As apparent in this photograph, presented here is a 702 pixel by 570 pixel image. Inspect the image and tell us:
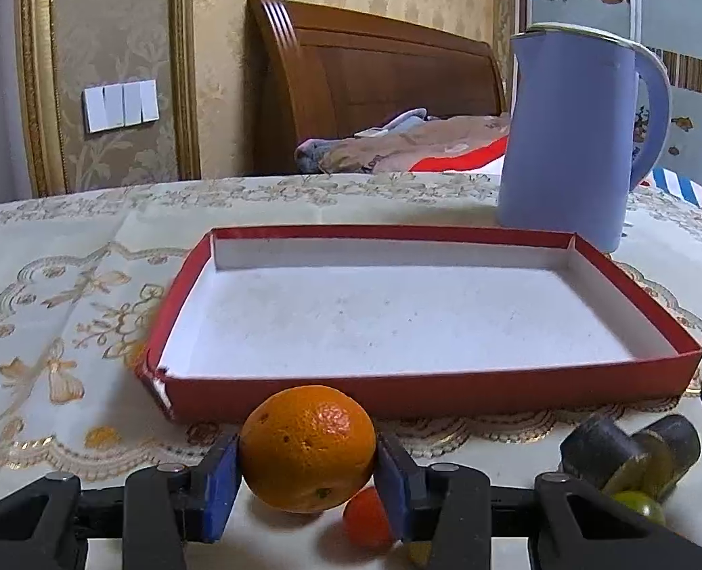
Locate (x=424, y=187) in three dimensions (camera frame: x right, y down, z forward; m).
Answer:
(0.097, -0.128, 0.655)

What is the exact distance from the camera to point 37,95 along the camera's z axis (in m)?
0.728

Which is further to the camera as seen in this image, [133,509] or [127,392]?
[127,392]

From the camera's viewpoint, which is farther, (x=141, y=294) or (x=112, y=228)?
(x=112, y=228)

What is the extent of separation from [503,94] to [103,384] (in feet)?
9.116

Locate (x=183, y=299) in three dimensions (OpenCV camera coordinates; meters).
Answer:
(-0.103, 0.008, 0.302)

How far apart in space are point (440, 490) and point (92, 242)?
451 millimetres

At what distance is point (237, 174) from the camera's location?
1278 millimetres

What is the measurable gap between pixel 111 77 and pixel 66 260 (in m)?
0.626

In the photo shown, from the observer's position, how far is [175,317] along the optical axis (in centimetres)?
28.2

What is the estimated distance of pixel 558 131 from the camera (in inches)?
18.05

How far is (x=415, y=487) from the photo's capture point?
0.335 feet

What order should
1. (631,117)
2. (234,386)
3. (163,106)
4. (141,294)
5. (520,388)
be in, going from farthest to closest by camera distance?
(163,106), (631,117), (141,294), (520,388), (234,386)

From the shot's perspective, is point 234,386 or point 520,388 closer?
point 234,386

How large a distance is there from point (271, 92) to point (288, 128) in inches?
4.42

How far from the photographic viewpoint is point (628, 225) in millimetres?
584

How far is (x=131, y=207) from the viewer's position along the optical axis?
55.3 cm

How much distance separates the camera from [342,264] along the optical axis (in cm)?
40.2

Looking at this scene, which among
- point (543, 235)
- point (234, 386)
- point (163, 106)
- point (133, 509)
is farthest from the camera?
point (163, 106)

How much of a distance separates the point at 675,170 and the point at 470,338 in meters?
3.520

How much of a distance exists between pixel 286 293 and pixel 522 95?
1.086 feet

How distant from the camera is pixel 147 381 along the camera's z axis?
215mm

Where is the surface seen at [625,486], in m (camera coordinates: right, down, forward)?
(0.120, 0.083, 0.182)
